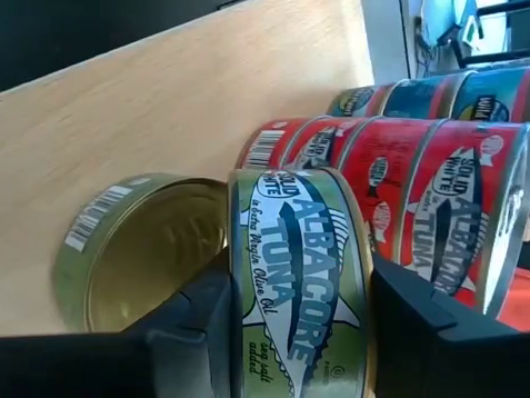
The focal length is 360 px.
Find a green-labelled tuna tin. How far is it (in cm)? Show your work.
Position in the image: (145, 237)
Endpoints: (58, 306), (215, 180)
Span in pixels = √((215 − 58)² + (306 − 180)²) = 201 px
Actual span ≈ 7.5 cm
Depth = focal length × actual span ÷ span in pixels = 360 × 7.5 ÷ 201 = 13.4 cm
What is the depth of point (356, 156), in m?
0.148
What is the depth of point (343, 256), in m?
0.084
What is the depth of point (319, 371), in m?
0.077
